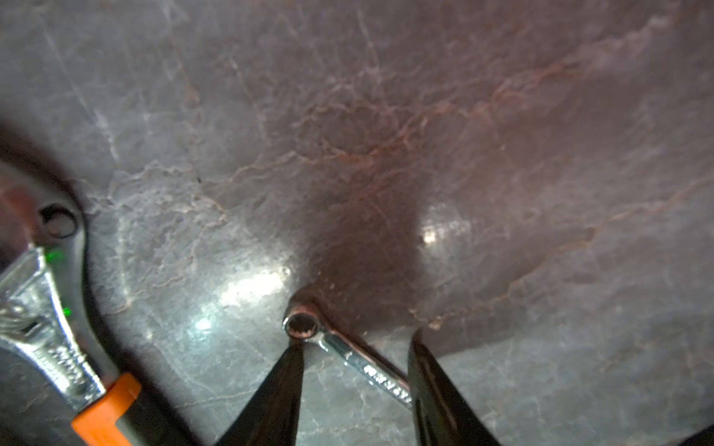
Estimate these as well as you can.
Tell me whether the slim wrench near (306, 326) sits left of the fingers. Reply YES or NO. YES
